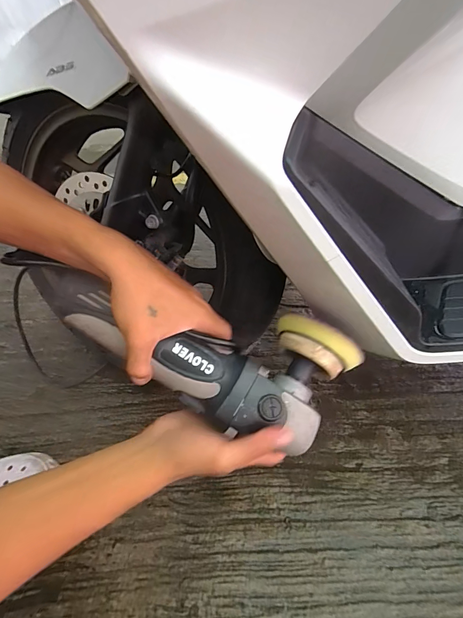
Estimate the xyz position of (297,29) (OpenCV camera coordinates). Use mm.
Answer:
(35, -149, 181)

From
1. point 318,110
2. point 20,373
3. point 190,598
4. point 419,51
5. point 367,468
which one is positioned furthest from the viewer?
point 20,373

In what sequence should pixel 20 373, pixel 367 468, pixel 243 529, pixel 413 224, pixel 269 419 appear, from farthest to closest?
pixel 20 373
pixel 367 468
pixel 243 529
pixel 413 224
pixel 269 419

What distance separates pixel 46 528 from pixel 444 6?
0.43 metres

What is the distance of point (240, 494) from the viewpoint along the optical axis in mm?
507

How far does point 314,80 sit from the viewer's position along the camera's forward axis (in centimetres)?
20.9

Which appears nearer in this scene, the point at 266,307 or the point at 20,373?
the point at 266,307

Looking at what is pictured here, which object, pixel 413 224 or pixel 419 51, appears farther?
pixel 413 224

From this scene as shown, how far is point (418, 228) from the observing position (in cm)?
38.2

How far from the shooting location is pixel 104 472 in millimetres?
288

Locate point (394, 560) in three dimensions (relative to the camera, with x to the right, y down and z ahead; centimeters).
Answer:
(21.8, 33.6, 45.4)

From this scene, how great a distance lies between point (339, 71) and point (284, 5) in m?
0.07

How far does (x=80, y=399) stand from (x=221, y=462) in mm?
441

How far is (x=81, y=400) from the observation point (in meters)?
0.63

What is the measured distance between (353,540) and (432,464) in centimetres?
18.5

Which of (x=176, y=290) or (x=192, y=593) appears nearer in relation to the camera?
(x=176, y=290)

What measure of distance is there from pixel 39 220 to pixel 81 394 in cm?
43.9

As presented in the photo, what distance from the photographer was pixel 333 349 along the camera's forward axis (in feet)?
1.09

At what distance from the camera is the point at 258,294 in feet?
1.49

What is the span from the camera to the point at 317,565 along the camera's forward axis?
0.45 metres

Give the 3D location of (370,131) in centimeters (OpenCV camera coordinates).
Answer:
(11.4, -14.6, 27.9)

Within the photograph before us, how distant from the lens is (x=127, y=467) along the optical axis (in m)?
0.29

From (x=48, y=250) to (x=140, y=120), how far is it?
169 millimetres
